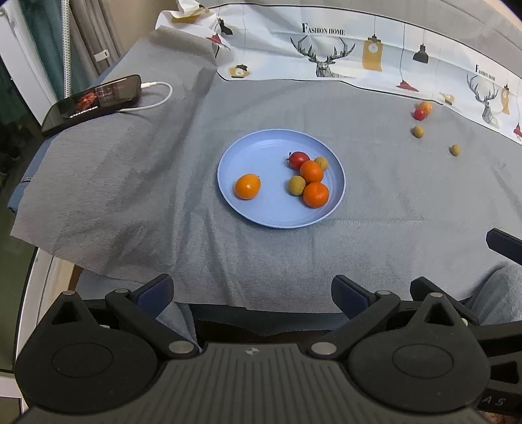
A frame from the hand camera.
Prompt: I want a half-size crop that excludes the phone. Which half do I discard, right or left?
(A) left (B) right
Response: A

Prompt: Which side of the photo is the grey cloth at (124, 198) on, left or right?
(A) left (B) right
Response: A

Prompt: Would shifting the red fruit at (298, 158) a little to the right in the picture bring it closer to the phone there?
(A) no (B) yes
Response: A

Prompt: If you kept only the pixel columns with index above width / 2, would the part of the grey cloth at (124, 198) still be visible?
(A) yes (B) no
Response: B

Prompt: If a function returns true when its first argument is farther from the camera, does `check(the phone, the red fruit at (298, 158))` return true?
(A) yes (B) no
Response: B

